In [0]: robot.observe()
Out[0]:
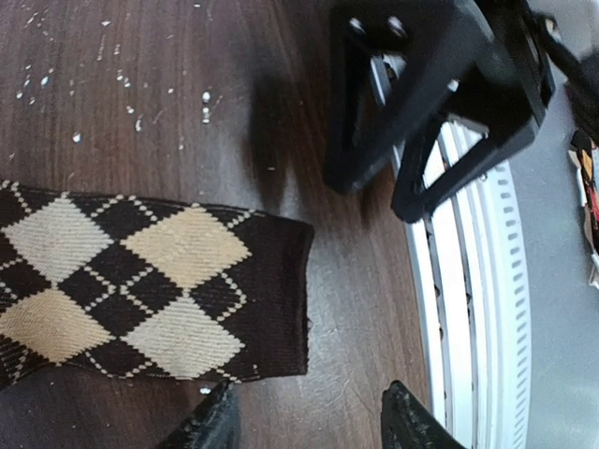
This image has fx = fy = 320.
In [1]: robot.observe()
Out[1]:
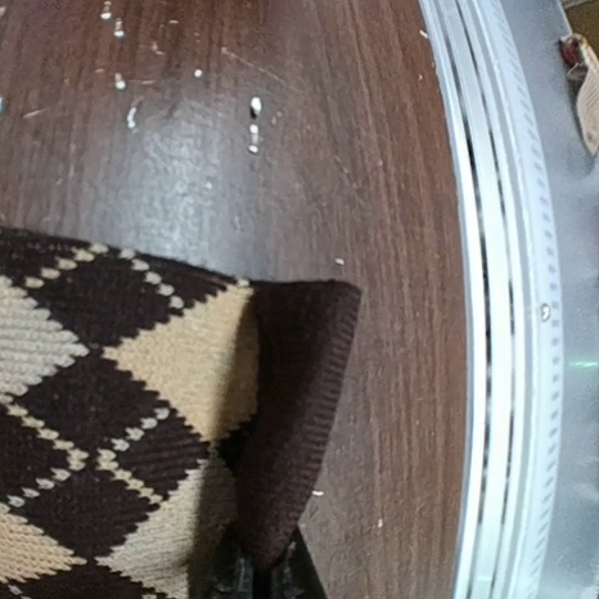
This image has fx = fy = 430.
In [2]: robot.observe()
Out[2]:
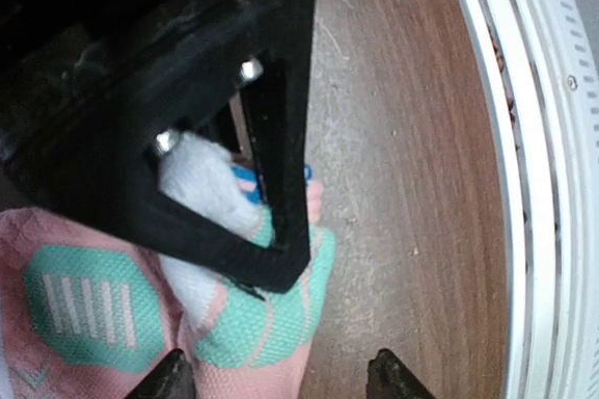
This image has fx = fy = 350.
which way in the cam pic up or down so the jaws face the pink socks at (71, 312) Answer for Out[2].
Up.
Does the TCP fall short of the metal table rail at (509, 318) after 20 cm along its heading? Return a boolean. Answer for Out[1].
False
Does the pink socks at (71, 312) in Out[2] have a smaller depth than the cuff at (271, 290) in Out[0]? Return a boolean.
True
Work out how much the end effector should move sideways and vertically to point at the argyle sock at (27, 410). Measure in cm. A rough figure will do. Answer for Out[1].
Left: 4 cm, up: 5 cm.
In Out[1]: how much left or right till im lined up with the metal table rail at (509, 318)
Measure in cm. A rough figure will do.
Right: 12 cm.
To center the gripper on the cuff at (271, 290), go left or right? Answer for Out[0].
Left.
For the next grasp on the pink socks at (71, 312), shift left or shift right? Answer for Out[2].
Left.
